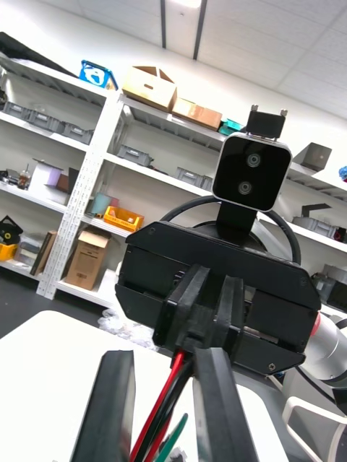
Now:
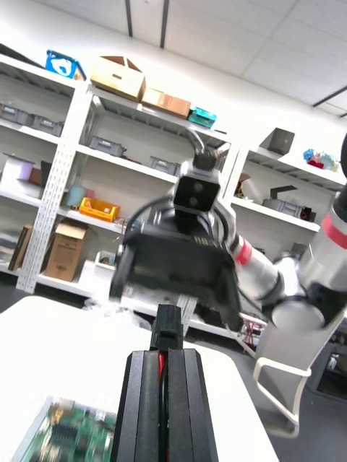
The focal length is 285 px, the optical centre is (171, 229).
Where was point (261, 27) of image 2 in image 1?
[300, 38]
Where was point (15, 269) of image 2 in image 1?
[37, 274]
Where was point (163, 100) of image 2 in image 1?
[193, 111]
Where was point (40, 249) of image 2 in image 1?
[62, 256]
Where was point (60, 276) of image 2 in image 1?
[80, 284]
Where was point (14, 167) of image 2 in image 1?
[43, 173]
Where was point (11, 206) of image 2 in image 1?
[38, 211]
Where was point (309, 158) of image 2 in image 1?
[345, 175]
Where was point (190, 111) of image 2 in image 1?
[221, 123]
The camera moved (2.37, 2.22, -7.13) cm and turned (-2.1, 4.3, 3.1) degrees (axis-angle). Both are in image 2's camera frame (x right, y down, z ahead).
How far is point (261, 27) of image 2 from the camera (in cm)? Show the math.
Match in image 1: (300, 38)
Lens distortion: too large to triangulate
Estimated depth ≈ 201.3 cm
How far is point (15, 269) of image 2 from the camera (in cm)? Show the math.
Match in image 1: (37, 274)
Lens distortion: small
Corrected for the turn = (37, 274) rotated by (2.1, -4.3, -3.1) degrees = (13, 273)
Shift in y = 273 - 269 = 4 px, too small to triangulate
Estimated depth ≈ 217.6 cm
